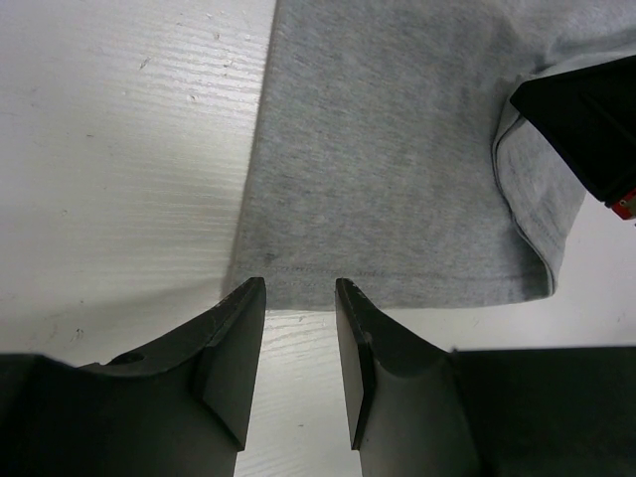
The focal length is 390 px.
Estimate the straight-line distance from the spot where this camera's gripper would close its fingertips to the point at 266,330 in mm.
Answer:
42

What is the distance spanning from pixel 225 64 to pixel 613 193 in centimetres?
17.0

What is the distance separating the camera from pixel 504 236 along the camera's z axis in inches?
10.18

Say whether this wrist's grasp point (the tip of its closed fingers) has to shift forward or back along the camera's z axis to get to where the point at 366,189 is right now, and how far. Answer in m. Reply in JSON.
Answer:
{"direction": "forward", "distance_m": 0.043}

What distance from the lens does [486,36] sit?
213mm

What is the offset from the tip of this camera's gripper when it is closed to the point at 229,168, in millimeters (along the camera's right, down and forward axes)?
(-28, -47, 8)

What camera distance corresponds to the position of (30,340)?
134mm

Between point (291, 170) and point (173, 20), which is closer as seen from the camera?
point (173, 20)

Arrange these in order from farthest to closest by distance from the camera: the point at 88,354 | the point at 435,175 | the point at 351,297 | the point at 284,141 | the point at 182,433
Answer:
the point at 435,175 > the point at 284,141 > the point at 88,354 > the point at 351,297 > the point at 182,433

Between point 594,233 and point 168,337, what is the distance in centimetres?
35.9

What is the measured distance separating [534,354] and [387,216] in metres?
0.172

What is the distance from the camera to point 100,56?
12.8 cm

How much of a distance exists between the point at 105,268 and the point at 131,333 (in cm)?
2.8

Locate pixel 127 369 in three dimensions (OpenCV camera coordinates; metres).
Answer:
(-0.030, 0.021, 0.064)

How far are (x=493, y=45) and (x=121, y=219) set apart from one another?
214 millimetres

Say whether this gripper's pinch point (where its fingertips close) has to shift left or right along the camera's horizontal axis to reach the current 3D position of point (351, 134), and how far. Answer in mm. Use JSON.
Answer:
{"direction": "right", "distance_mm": 24}

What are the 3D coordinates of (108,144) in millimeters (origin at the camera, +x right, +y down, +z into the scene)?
(-71, -35, 134)

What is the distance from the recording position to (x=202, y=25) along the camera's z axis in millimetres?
142

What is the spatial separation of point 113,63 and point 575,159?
202 millimetres

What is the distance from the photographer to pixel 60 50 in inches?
4.83

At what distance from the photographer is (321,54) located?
16.7 centimetres

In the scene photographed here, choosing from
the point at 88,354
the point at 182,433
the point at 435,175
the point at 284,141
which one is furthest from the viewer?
the point at 435,175

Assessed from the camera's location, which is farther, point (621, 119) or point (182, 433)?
point (621, 119)

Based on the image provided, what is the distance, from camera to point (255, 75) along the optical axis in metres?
0.155

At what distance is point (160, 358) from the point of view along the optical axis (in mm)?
74

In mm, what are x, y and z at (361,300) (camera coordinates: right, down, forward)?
(15, 17, 115)

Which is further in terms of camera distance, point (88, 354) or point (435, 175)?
point (435, 175)
